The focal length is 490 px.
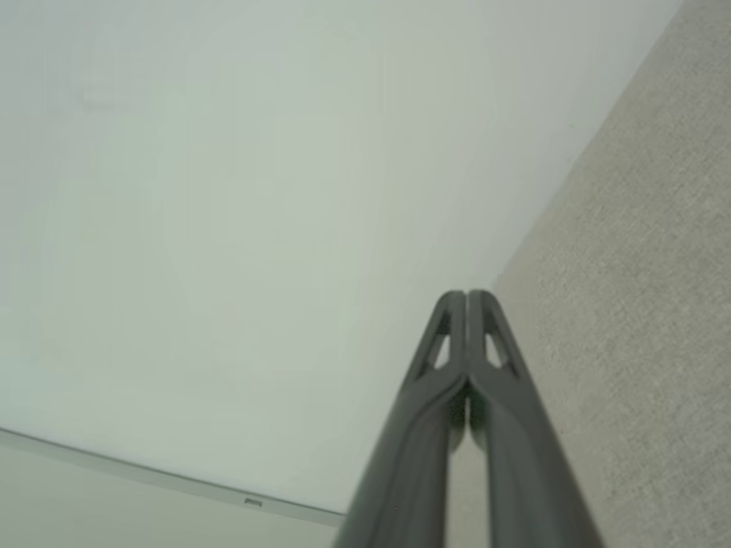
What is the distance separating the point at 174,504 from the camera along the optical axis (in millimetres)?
1126

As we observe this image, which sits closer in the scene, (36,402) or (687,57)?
(687,57)

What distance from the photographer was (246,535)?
3.733 feet

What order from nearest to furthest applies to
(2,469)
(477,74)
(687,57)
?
(687,57), (477,74), (2,469)

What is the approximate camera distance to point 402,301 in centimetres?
75.0

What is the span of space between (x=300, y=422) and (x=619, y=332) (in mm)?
824

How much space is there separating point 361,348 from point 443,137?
0.39 meters

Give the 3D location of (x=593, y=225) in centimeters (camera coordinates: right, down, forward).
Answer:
(14.9, -3.3, 29.9)

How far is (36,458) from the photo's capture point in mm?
1022

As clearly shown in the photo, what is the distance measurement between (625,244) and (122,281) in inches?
30.37

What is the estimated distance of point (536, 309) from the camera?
1.101 ft

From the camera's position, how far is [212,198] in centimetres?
71.0

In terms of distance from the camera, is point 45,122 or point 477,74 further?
point 45,122

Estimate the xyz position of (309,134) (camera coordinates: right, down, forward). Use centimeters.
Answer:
(-6.7, -17.3, 62.6)

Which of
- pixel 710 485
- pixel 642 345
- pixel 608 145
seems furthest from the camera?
pixel 608 145

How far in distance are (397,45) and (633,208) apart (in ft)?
1.24

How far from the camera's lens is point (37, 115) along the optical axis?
685mm

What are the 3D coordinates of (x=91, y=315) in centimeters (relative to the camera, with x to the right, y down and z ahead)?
(-44.3, 6.8, 88.7)

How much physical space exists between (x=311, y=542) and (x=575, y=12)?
1.19m

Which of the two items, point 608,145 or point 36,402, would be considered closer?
point 608,145

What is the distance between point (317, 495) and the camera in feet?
3.74

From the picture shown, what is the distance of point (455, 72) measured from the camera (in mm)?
544

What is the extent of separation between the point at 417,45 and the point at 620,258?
385 millimetres
